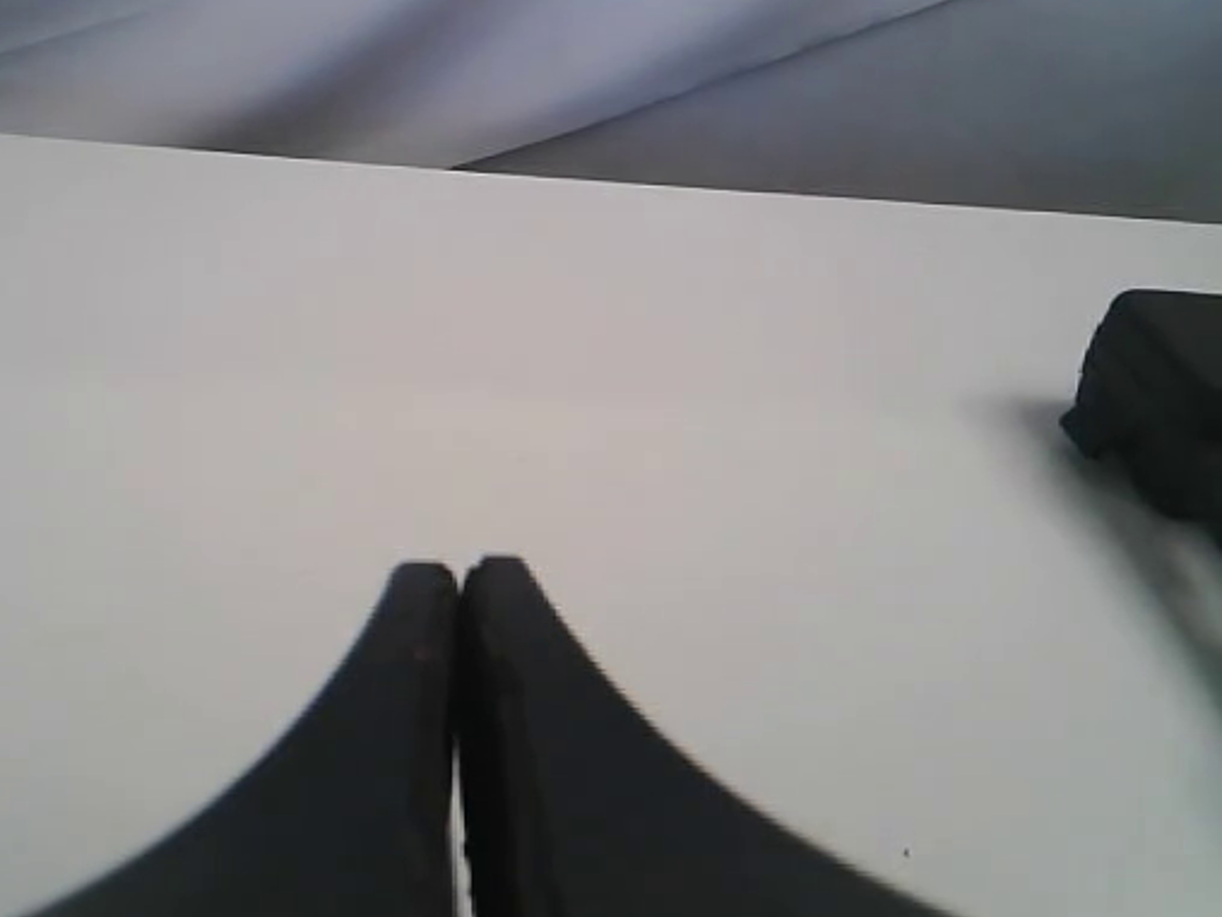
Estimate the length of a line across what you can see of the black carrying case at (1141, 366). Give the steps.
Actual size ~ 7.8 cm
Edge pixels: (1141, 290), (1141, 494)
Apparent size = 494 - 290 = 204 px
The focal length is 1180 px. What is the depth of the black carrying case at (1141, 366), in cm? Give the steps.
Distance from the camera = focal length * actual size / apparent size = 1180 * 7.8 / 204 = 45.1 cm
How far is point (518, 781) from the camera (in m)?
0.076
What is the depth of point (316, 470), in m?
0.443
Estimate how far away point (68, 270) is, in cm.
56.4
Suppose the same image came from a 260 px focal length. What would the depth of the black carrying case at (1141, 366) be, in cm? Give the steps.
Distance from the camera = focal length * actual size / apparent size = 260 * 7.8 / 204 = 9.9 cm
